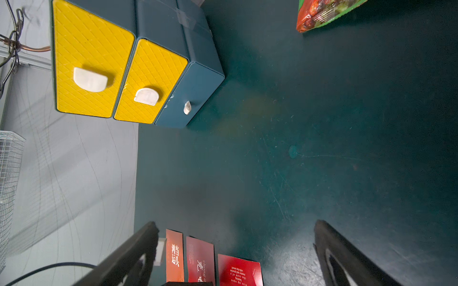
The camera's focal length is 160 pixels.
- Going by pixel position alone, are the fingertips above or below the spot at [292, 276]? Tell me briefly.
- The fingertips appear above the spot at [292, 276] in the picture.
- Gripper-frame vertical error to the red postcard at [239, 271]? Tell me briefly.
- It's 0.195 m down.
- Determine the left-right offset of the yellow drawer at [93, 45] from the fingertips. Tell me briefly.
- 0.165 m to the left.
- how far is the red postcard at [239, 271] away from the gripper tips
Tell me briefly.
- 0.210 m, roughly.
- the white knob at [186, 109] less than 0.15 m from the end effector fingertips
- no
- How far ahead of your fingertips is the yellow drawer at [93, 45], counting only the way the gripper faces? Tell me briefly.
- 0.152 m.
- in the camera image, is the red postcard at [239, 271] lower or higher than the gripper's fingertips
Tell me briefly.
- In the camera image, the red postcard at [239, 271] appears lower than the gripper's fingertips.
